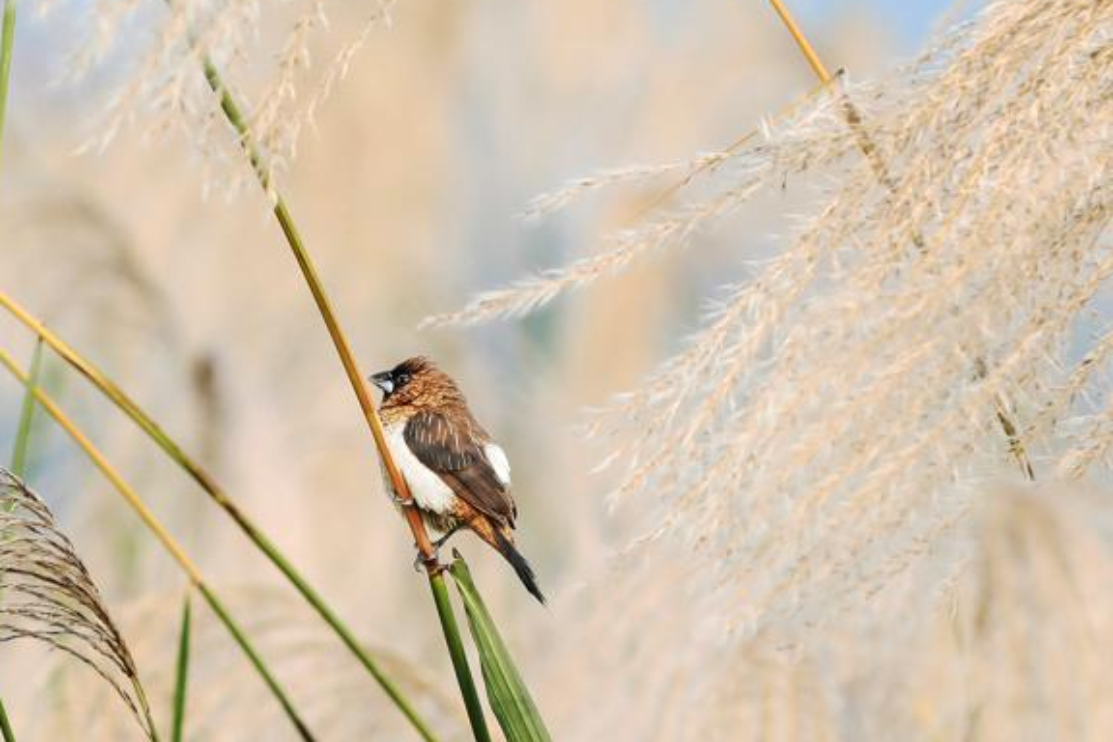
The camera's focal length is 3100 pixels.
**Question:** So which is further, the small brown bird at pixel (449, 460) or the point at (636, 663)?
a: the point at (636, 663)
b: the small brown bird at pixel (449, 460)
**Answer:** a: the point at (636, 663)

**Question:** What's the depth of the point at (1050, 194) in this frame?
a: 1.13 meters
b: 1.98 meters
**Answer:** a: 1.13 meters

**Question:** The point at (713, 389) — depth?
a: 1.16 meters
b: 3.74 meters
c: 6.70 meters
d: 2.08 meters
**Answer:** a: 1.16 meters

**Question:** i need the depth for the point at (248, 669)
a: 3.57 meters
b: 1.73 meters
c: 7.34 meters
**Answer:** b: 1.73 meters

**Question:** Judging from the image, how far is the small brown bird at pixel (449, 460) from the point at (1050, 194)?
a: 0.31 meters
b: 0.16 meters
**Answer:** a: 0.31 meters

